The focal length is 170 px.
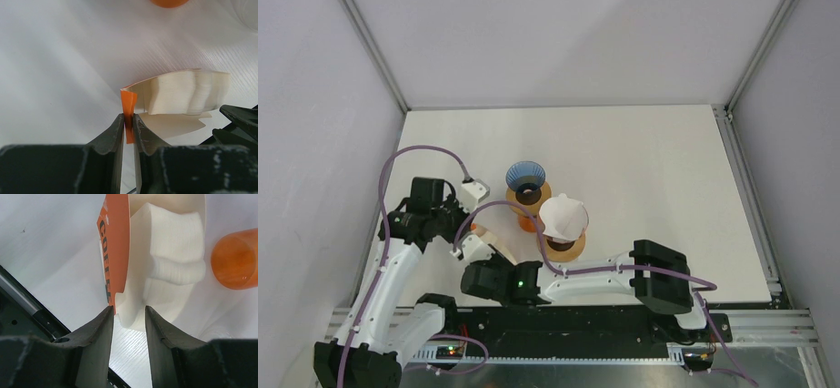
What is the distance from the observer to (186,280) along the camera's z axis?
0.137 meters

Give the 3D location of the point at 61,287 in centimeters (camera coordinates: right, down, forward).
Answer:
(-8.9, -0.5, 21.9)

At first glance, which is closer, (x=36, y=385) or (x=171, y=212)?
(x=36, y=385)

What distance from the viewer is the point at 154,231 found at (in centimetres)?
12.6

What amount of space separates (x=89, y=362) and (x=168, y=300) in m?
0.105

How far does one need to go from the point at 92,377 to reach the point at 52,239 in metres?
0.199

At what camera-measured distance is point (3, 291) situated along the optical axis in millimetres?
203

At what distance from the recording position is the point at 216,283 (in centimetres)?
25.9

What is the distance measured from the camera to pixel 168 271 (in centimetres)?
13.1

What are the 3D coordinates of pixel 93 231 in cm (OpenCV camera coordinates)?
(-4.8, -8.0, 22.6)

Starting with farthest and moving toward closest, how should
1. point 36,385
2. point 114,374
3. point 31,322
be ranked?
point 114,374
point 31,322
point 36,385

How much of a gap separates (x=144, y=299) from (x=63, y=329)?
5.17 inches

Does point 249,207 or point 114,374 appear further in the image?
point 249,207

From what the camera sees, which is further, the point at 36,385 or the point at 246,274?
the point at 246,274

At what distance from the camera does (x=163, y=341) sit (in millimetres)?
73

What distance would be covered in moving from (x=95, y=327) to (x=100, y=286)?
0.450ft

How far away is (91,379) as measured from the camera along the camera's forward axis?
0.067 m

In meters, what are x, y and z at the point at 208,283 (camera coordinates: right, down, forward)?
(0.124, -0.011, 0.256)

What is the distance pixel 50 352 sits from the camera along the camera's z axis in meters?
0.040

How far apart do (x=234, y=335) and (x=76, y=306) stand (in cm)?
25.1

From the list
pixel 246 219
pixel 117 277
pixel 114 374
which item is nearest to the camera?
pixel 117 277

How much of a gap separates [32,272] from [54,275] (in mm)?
27

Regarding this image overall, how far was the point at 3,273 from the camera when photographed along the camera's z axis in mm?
207
